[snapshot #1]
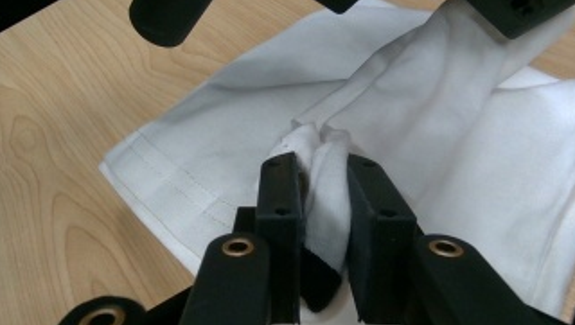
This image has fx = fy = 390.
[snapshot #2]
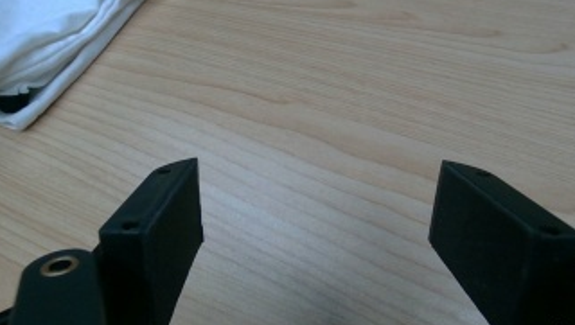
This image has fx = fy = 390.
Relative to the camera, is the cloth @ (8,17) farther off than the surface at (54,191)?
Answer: yes
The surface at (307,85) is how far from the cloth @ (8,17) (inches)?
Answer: 6.7
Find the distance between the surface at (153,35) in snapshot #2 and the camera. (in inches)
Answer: 9.2
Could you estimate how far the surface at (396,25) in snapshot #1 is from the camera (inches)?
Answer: 9.1
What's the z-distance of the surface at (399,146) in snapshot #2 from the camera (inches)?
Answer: 6.8
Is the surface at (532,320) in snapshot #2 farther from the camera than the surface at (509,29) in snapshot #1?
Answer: no
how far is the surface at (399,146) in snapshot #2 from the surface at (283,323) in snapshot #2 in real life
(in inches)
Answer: 3.6
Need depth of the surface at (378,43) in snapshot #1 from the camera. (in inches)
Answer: 8.9
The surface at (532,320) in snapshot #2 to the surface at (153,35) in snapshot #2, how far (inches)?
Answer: 9.1
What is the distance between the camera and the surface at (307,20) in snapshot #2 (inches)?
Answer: 9.3
